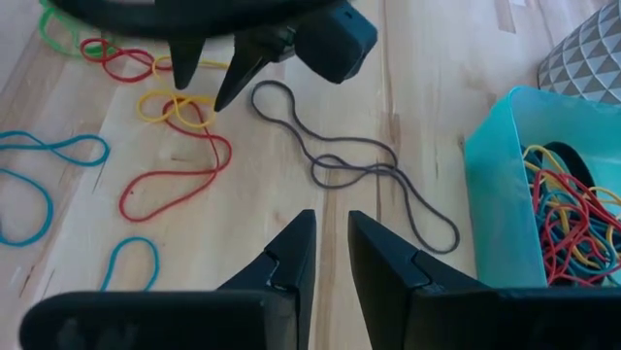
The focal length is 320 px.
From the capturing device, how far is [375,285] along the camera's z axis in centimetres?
7.9

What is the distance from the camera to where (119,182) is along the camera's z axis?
0.746 ft

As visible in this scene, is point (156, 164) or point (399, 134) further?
point (399, 134)

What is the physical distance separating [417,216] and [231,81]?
7.02 inches

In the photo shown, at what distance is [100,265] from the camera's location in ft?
0.67

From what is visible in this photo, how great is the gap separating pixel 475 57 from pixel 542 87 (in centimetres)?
7.6

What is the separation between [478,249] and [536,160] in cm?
10.4

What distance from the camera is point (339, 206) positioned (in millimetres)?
250

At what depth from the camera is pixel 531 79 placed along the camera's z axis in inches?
13.58

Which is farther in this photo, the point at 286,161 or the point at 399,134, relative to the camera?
the point at 399,134

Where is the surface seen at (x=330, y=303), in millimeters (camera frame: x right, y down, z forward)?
(15, 91, 221)

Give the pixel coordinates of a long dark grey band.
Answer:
(359, 170)

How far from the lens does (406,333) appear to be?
0.06 metres

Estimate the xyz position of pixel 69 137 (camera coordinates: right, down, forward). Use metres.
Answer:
(-0.178, -0.026, 0.232)

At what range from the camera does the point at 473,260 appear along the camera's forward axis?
0.826ft

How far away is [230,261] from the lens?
0.22 m

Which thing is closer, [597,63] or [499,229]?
[499,229]

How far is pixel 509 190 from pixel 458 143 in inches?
3.28
